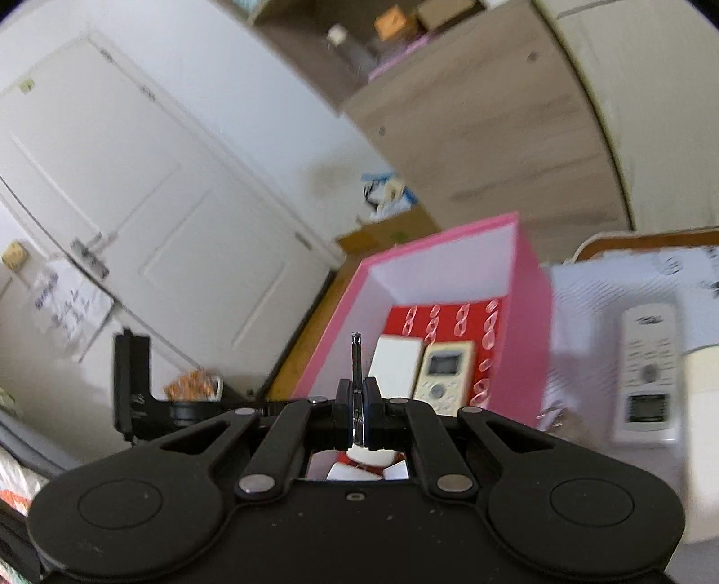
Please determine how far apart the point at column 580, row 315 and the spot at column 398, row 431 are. 27.3 cm
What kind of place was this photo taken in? It was taken indoors, in a room with a white door and wooden cabinets.
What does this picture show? A black gripper is in front of an open pink-edged box holding remote controls, with more pale handheld devices lying to its right and a white door behind.
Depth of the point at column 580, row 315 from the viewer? 27.0 cm
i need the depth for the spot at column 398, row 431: 9.1 cm
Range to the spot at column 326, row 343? 35.8 cm
